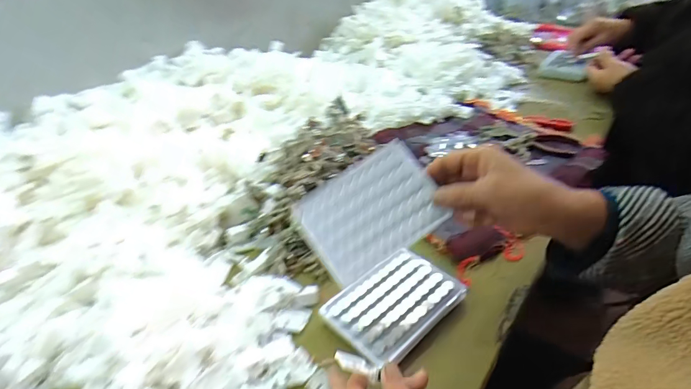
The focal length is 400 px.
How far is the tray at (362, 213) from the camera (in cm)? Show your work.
Opposite edges: (312, 250), (428, 175)
Real size ≈ 13.4 cm
Size in pixels = √((428 − 312)² + (250 − 175)²) = 138 px
Depth = focal length × real size / size in pixels = 400 × 13.4 / 138 = 38.8 cm
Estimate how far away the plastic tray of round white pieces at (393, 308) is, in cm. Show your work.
Opposite edges: (352, 347), (435, 265)
Real size ≈ 12.4 cm
Size in pixels = √((435 − 352)² + (347 − 265)²) = 117 px
Depth = focal length × real size / size in pixels = 400 × 12.4 / 117 = 42.4 cm
